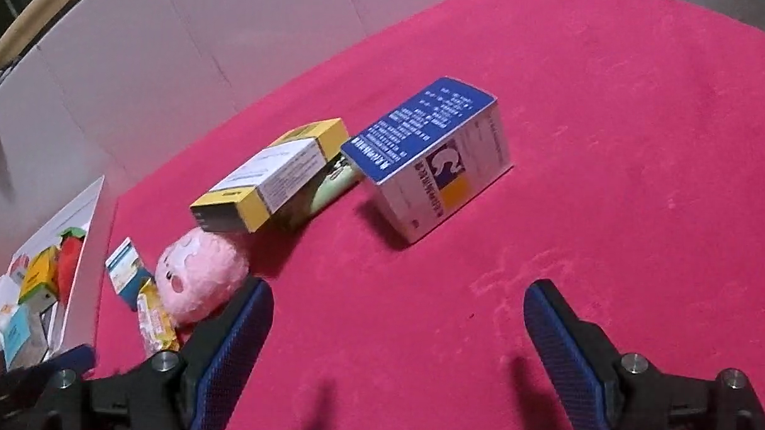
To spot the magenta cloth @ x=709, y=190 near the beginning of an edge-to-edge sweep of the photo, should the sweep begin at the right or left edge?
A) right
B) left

A

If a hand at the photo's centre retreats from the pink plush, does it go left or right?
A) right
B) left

A

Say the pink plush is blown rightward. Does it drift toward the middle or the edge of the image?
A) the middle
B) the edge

A

